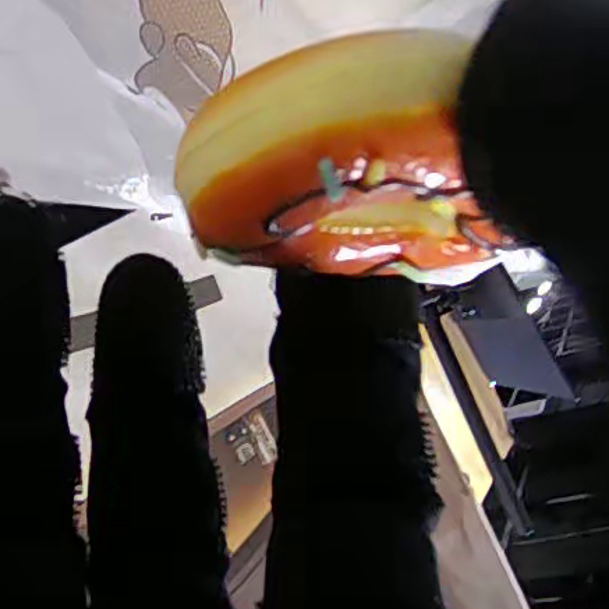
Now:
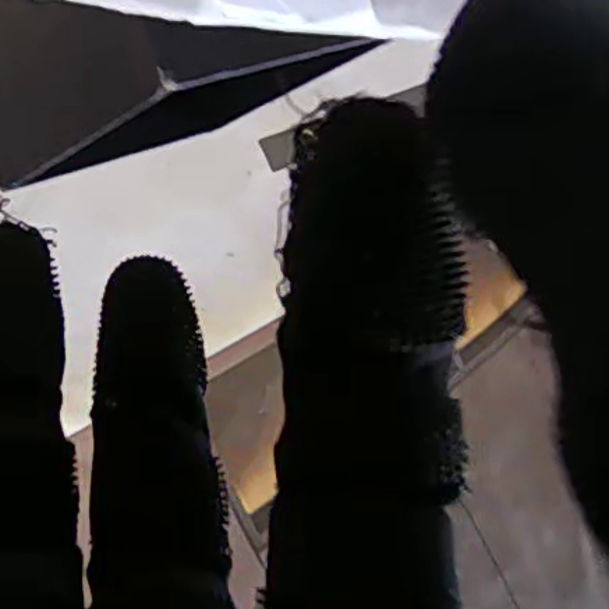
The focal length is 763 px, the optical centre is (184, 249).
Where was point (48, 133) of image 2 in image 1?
out of view
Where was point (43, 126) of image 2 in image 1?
out of view
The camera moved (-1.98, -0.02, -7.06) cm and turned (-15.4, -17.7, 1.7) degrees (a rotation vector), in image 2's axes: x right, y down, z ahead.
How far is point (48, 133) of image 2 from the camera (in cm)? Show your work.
In image 1: out of view, so can't triangulate
Depth by eye: about 32.1 cm
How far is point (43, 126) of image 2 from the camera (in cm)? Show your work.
In image 1: out of view, so can't triangulate
Depth by eye: about 32.2 cm
